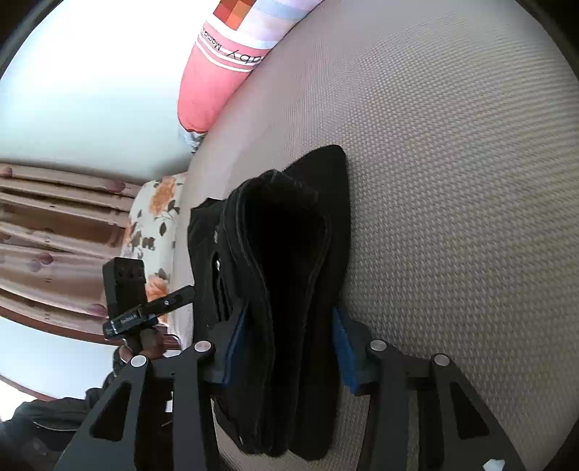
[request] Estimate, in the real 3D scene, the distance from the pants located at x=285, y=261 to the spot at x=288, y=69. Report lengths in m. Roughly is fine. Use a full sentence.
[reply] Measured in 3D, the distance from the pants located at x=285, y=261 to the spot at x=288, y=69 is 0.27m.
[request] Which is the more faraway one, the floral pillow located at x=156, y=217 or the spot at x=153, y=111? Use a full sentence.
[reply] Depth comparison of the floral pillow located at x=156, y=217 and the spot at x=153, y=111: the farther is the floral pillow located at x=156, y=217.
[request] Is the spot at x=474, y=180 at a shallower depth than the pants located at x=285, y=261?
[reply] yes
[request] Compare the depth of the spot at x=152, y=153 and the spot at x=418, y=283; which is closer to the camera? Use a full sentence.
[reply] Weighing the spot at x=152, y=153 against the spot at x=418, y=283 for camera distance, the nearer is the spot at x=418, y=283.
